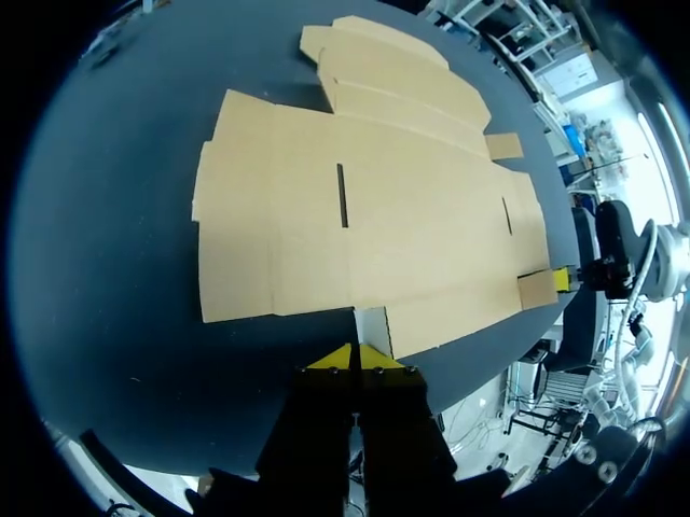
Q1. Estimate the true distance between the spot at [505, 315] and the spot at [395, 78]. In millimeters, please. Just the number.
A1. 271

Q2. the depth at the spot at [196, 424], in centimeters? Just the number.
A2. 8.7

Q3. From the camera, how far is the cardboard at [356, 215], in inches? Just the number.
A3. 5.5

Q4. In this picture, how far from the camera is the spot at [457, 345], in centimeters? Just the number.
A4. 16.3

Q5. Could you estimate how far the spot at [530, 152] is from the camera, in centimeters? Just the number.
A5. 29.8

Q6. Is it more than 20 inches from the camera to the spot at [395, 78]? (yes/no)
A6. No.

